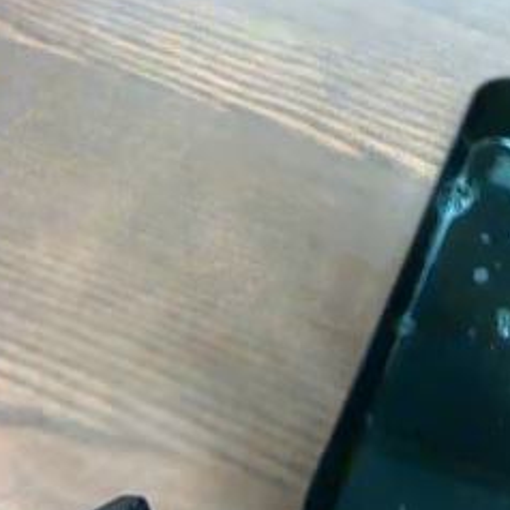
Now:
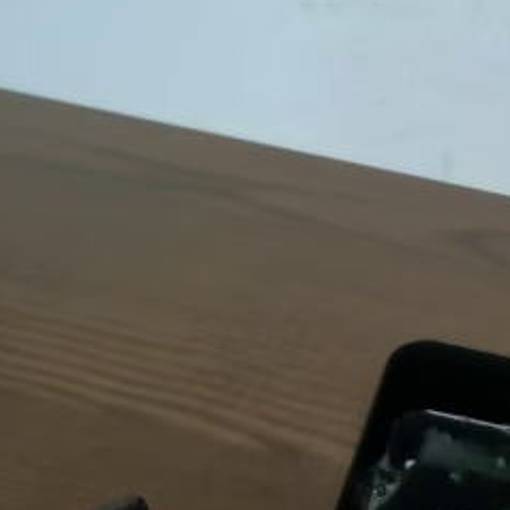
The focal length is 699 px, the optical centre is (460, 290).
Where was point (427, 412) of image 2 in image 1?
[502, 140]
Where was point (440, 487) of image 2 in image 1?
[505, 206]
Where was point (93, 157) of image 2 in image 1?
out of view
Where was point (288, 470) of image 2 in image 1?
[380, 176]
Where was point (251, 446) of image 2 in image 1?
[350, 153]
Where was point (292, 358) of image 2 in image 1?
[386, 77]
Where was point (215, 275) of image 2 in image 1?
out of view
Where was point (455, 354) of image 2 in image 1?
out of view
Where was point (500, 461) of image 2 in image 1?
out of view
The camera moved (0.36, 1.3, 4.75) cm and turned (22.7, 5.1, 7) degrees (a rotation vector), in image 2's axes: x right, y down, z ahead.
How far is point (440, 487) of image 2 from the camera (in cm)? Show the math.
In image 1: (505, 206)
Lens distortion: small
Without the rotation = (505, 206) rotated by (-22.7, -5.1, -7) degrees = (449, 487)
Parallax in x = 449 − 440 = 9 px, too small to triangulate
Depth ≈ 31.1 cm
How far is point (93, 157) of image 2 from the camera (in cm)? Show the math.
In image 1: out of view, so can't triangulate
Depth ≈ 53.1 cm
